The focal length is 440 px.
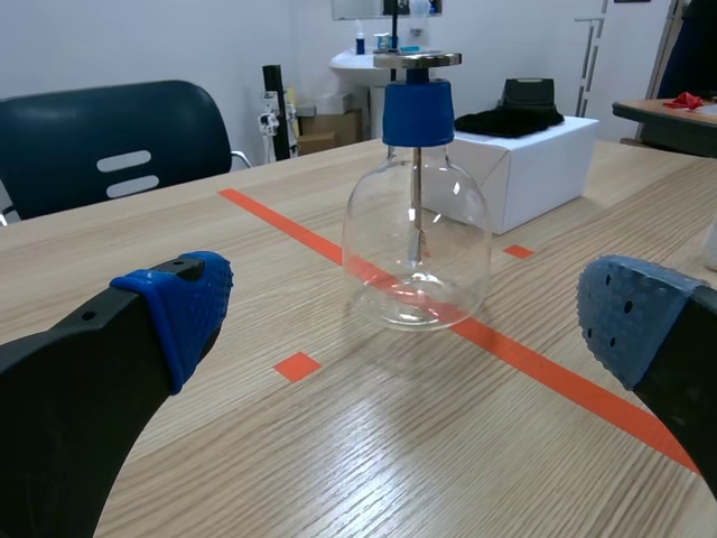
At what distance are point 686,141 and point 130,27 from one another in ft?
6.773

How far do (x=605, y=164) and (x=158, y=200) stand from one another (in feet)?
1.873

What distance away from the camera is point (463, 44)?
8.398ft

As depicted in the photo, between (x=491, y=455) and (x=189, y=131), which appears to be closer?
(x=491, y=455)

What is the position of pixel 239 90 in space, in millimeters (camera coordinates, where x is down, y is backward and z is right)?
(-974, -2285, -642)

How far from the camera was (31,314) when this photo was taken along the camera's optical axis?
31.6cm

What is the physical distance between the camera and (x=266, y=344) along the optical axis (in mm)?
279

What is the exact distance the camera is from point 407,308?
255 millimetres

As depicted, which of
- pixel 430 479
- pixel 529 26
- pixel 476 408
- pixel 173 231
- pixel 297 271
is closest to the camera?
pixel 430 479

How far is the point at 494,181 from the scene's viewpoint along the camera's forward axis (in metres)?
0.389

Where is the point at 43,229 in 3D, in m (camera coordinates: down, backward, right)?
(-0.050, -0.453, -0.331)

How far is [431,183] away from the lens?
24.1cm

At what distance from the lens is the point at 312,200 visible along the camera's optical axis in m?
0.499

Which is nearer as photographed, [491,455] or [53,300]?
[491,455]

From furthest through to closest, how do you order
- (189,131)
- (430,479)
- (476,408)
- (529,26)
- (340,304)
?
(529,26) > (189,131) > (340,304) > (476,408) > (430,479)

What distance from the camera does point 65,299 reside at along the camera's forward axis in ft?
1.093

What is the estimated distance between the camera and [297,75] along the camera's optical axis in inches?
105.23

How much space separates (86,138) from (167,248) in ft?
1.633

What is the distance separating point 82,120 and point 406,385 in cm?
77.8

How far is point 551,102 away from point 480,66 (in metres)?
0.492

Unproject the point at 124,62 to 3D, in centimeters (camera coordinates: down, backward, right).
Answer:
(-92.9, -188.4, -102.6)

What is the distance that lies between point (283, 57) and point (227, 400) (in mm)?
2549

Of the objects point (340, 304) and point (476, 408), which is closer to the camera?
point (476, 408)
